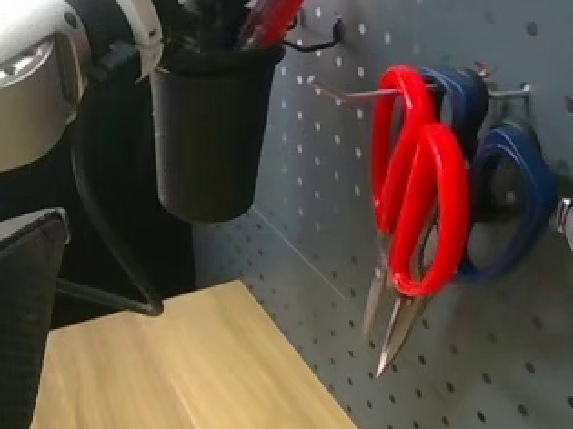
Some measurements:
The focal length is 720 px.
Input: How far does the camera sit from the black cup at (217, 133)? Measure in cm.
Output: 38.6
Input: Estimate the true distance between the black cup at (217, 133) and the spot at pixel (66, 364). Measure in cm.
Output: 28.9
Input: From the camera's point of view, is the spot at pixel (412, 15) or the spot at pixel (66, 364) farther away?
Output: spot at pixel (66, 364)
